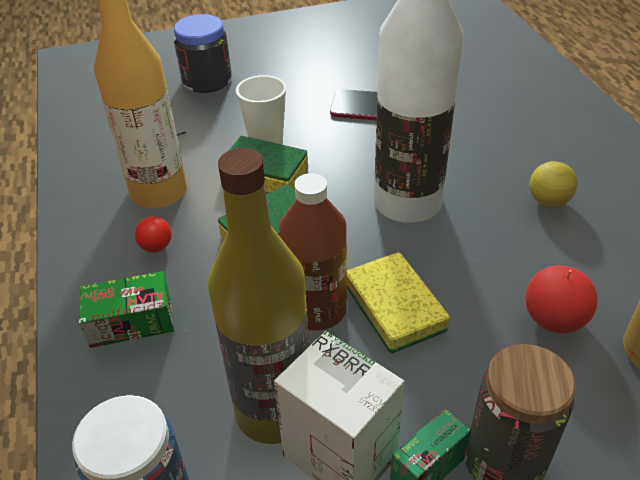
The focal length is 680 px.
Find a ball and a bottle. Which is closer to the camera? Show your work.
Ball: pixel (153, 234), depth ≈ 79.8 cm
Bottle: pixel (255, 298), depth ≈ 50.5 cm
Depths: 50.5 < 79.8
Answer: bottle
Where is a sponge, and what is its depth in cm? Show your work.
Location: (396, 302)
Endpoints: (368, 320), (423, 283)
Apparent size = √((423 − 368)² + (320 − 283)²) = 66 px
Actual size ≈ 7.4 cm
Distance from the camera = focal length × actual size ÷ apparent size = 680 × 7.4 ÷ 66 = 76.2 cm
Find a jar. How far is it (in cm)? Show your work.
Location: (202, 53)
Endpoints: (197, 15), (207, 92)
Apparent size = √((207 − 197)² + (92 − 15)²) = 78 px
Actual size ≈ 11.6 cm
Distance from the camera = focal length × actual size ÷ apparent size = 680 × 11.6 ÷ 78 = 101.1 cm
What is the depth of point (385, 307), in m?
0.722
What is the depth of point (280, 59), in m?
1.153
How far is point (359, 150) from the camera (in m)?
0.964
